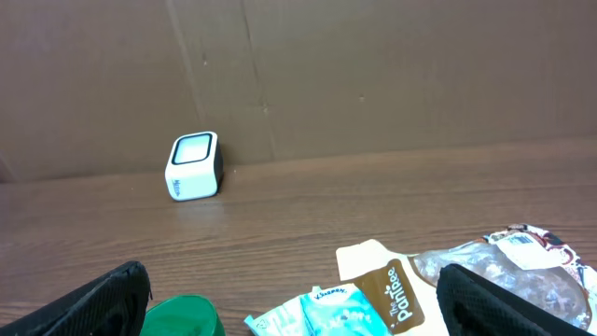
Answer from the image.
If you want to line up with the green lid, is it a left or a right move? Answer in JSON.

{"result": "left"}

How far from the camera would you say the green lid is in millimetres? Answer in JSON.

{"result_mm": 214}

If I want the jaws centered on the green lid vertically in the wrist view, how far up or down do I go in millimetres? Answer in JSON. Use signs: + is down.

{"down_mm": 115}

